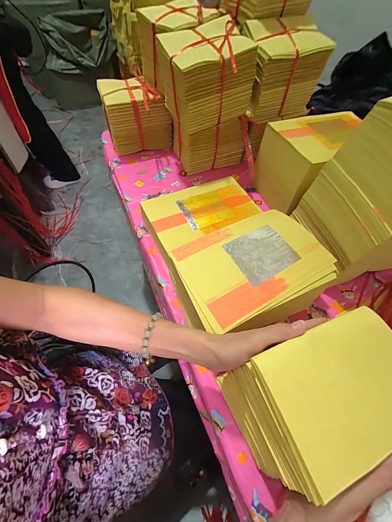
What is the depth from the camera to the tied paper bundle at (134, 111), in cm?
62.6
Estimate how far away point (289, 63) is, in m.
0.482
